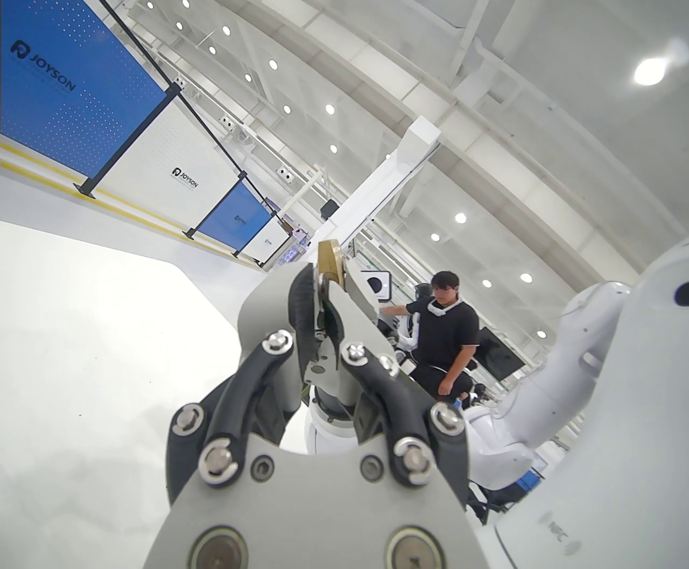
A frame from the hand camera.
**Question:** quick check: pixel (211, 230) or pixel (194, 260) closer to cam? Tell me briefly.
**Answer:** Pixel (194, 260), it seems.

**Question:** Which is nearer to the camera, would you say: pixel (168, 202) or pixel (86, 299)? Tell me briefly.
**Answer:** Pixel (86, 299) sits closer.

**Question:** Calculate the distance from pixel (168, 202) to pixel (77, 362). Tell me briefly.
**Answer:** Roughly 3.04 m in a straight line.

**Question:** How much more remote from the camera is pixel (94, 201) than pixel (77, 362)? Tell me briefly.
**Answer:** by 1.71 m

